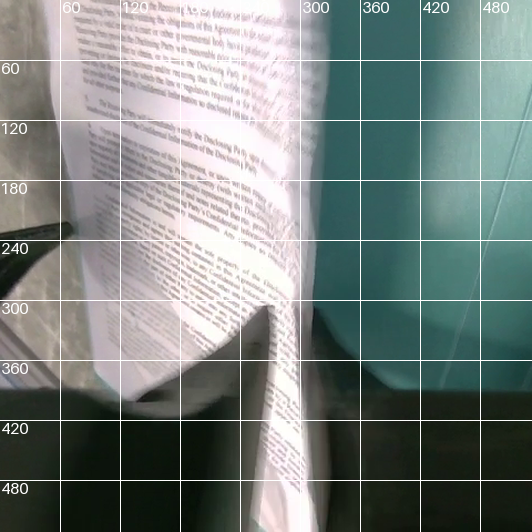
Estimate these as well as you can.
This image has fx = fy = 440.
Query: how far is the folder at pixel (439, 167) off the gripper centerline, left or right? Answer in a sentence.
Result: Lining my fingers up with the folder at pixel (439, 167) takes a sideways move of 4.2 cm to the right.
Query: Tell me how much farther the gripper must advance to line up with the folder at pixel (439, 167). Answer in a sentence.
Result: Depth-wise, along the approach, the folder at pixel (439, 167) lies in front of the fingers by 1.4 cm.
